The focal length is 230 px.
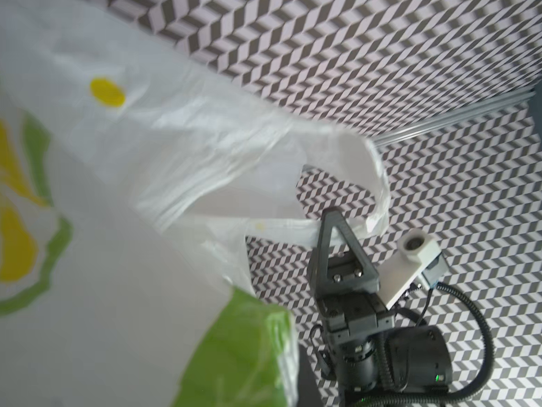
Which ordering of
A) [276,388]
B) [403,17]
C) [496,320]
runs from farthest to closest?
[496,320], [403,17], [276,388]

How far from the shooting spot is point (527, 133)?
2.074 feet

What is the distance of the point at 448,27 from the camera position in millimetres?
414

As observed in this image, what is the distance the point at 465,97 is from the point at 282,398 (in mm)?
843

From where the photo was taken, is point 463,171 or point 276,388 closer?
point 276,388

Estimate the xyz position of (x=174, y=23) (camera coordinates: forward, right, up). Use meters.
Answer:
(0.331, -0.131, 0.228)

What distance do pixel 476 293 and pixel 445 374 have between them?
1.877 feet

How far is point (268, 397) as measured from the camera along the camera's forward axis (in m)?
0.061

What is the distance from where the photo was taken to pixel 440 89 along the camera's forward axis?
22.93 inches

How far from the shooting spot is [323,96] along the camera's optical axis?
0.531 m

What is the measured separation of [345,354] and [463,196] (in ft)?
2.236

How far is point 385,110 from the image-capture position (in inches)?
24.93

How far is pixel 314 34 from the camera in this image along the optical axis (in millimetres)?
386

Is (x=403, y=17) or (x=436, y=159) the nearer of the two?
(x=403, y=17)

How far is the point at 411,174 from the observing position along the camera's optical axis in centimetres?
72.6

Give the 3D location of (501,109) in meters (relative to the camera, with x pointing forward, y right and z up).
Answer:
(0.658, 0.654, 0.249)

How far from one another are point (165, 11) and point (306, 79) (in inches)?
10.34

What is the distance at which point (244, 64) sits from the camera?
0.414 metres

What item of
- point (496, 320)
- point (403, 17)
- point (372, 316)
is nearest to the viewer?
point (372, 316)

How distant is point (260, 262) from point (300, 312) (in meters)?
0.221

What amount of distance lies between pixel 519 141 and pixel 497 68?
0.231 meters

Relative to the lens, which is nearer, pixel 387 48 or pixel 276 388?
pixel 276 388

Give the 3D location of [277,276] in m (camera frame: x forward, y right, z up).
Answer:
(0.861, 0.026, -0.257)
